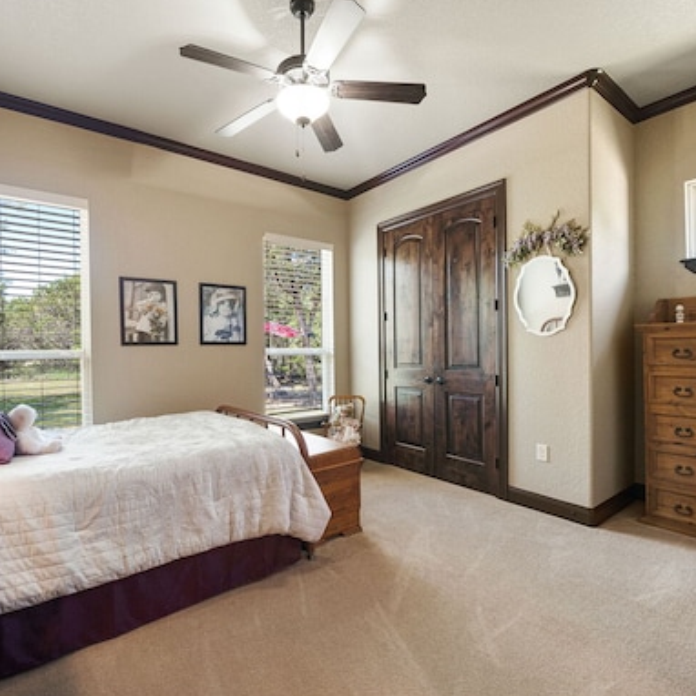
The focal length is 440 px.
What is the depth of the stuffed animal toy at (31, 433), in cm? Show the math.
Endpoints: (8, 412), (62, 449)
Physical size ≈ 31.7 cm
Size in the image = √((62 − 8)² + (449 − 412)²) = 65 px
Distance = focal length × physical size / size in the image = 440 × 31.7 / 65 = 214.6 cm
